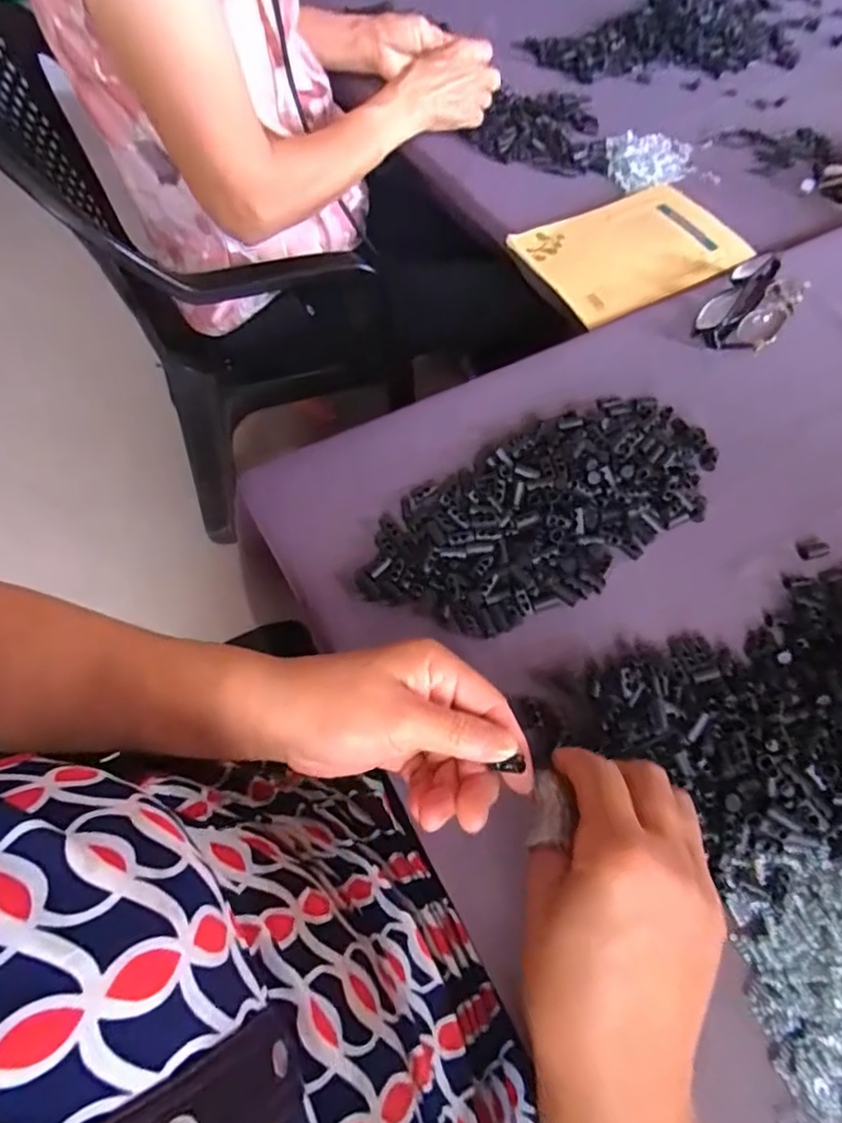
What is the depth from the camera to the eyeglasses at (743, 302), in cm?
53.3
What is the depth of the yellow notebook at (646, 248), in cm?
59.1
